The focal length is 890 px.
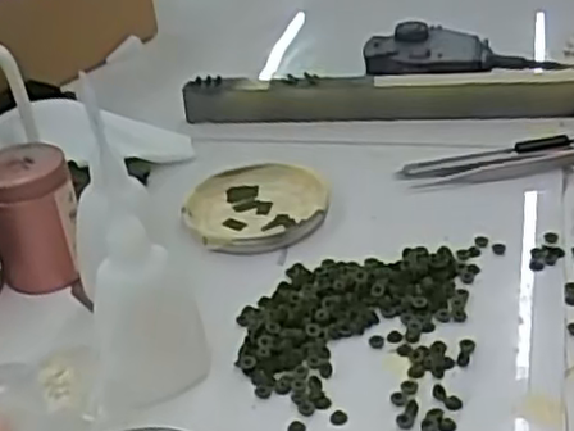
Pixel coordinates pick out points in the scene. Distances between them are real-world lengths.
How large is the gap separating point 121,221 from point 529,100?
0.31 metres

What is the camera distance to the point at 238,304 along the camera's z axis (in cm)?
43.5

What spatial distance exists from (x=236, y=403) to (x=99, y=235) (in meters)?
0.09

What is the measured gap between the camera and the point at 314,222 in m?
0.48

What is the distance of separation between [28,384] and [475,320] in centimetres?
19.7

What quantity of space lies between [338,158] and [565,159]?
137 millimetres

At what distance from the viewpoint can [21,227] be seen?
1.478 feet

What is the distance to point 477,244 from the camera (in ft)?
1.50

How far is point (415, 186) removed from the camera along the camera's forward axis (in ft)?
1.68

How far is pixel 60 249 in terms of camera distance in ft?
1.50

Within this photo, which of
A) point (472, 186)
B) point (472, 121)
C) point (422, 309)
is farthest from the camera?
point (472, 121)

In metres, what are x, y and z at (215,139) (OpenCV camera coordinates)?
(-0.046, -0.050, 0.596)

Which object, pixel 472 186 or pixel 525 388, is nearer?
pixel 525 388

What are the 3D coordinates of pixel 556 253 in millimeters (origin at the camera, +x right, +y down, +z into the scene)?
(137, 19, 444)

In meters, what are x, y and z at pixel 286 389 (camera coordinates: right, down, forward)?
(0.000, 0.075, 0.382)

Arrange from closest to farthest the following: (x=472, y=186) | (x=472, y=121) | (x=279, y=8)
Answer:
(x=472, y=186)
(x=472, y=121)
(x=279, y=8)

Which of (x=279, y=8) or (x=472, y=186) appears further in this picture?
(x=279, y=8)

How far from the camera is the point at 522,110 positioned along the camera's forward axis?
0.57 metres

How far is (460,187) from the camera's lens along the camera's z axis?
507 millimetres

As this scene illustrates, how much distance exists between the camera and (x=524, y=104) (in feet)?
1.85

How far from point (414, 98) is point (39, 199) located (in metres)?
0.26

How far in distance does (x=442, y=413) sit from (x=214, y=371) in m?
0.10

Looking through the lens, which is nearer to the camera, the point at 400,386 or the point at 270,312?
the point at 400,386
